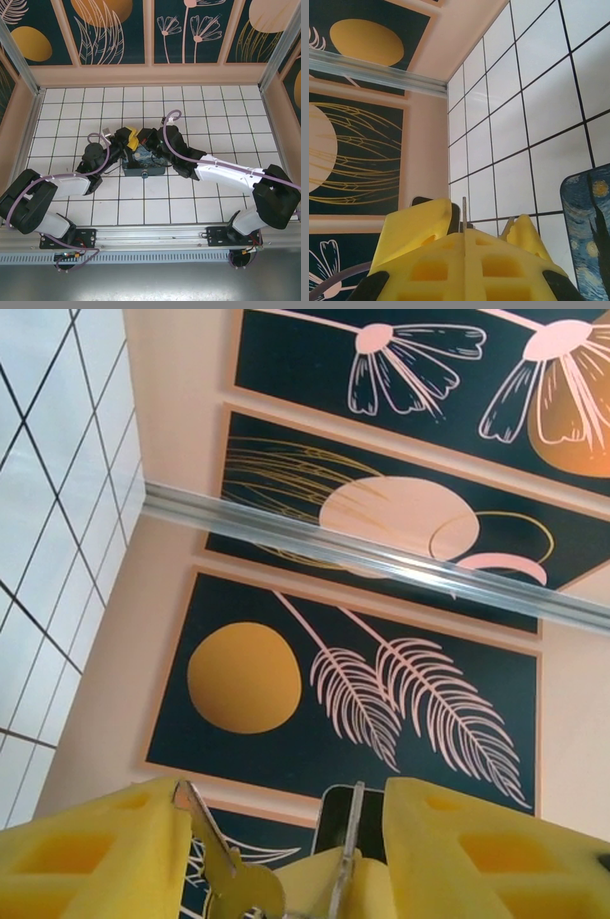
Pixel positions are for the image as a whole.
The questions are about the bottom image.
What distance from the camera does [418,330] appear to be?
1.630 ft

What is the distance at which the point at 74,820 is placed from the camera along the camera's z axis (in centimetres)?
7.1

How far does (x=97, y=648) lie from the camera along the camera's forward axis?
2.312ft

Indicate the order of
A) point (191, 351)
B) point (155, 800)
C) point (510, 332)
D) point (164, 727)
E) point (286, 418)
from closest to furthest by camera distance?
point (155, 800) → point (510, 332) → point (191, 351) → point (286, 418) → point (164, 727)

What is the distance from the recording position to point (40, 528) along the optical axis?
0.416 m

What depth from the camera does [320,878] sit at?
10.0 centimetres

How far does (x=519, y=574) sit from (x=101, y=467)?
0.694m

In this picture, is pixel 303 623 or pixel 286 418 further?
pixel 303 623

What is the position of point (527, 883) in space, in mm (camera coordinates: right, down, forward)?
(26, 32, 59)

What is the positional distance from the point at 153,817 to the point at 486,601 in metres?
0.913

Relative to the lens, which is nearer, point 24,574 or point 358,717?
point 24,574

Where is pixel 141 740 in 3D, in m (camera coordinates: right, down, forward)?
(-0.236, 0.182, 0.711)

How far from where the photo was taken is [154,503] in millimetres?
808

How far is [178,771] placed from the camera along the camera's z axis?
712 millimetres

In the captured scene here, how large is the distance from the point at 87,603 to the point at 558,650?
79.1cm

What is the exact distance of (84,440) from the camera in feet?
1.524

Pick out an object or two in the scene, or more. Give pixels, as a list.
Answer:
- small dark block (365, 817)
- toothed key (216, 858)
- blade (349, 837)

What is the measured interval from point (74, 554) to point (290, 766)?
1.424ft
